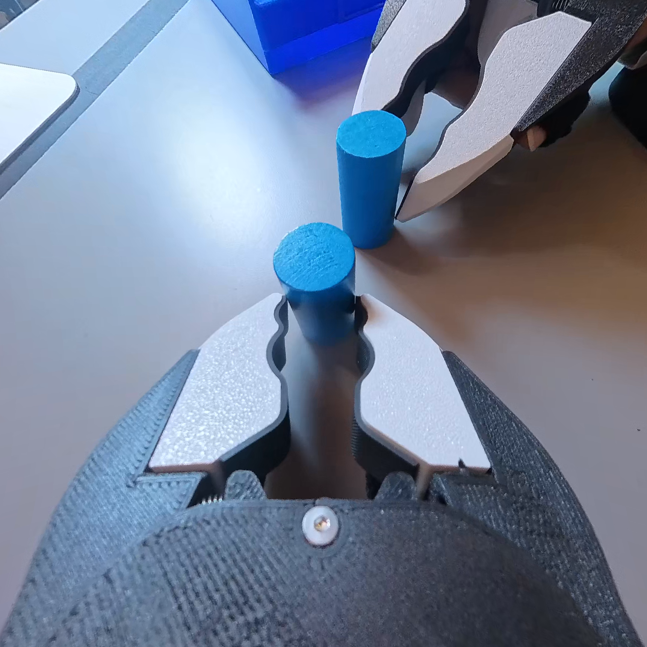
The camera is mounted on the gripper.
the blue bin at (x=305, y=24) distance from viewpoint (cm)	22
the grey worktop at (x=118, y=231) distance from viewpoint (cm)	20
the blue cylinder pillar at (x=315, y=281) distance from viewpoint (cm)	10
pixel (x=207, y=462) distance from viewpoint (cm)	6
